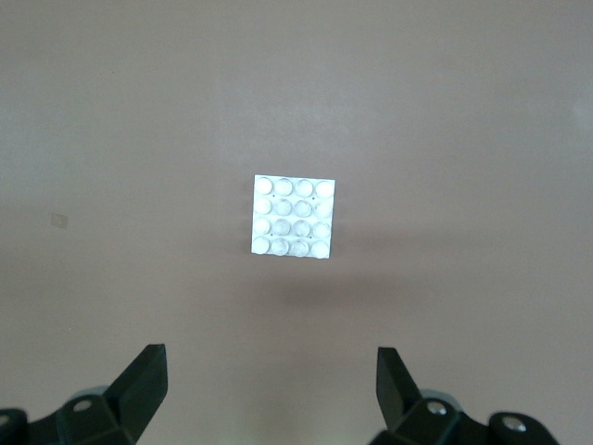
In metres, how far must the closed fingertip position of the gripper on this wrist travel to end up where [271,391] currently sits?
0.512

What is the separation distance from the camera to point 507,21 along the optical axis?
52.0 cm

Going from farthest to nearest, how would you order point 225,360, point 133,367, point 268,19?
point 225,360 > point 268,19 > point 133,367

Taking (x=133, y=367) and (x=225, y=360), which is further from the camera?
(x=225, y=360)

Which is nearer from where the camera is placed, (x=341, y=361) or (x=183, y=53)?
(x=183, y=53)

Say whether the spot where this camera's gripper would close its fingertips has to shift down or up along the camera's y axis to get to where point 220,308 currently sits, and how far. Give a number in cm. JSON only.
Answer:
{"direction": "down", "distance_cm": 8.3}

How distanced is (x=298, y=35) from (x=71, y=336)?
2.080ft

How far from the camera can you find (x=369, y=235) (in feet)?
1.891

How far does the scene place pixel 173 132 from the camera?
571 millimetres

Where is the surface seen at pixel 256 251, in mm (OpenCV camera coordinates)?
(-69, 45, 585)

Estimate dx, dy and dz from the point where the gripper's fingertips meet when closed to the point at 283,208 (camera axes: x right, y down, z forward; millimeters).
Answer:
(-14, -85, 411)

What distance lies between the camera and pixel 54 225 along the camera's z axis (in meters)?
0.604

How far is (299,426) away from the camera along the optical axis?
2.048 ft

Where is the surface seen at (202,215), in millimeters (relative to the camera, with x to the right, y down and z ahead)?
(-158, -14, 588)

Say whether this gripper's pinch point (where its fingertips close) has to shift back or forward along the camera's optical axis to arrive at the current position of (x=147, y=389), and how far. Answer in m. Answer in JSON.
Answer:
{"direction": "back", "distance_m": 0.031}

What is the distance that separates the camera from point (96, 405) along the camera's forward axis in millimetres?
108

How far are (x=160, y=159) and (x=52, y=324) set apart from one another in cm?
35.6

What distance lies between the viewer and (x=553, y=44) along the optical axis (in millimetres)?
521

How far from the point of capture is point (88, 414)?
0.335 feet

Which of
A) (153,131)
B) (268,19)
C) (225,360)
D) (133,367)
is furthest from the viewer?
(225,360)

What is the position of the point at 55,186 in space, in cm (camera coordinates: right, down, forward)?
(-40.8, -6.2, 59.5)

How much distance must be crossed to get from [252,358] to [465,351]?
35.7 centimetres

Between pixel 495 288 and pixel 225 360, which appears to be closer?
pixel 495 288

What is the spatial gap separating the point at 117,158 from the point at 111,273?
0.638ft

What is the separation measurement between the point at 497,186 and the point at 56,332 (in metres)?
0.781

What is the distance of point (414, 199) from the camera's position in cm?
56.4

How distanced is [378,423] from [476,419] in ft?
0.539
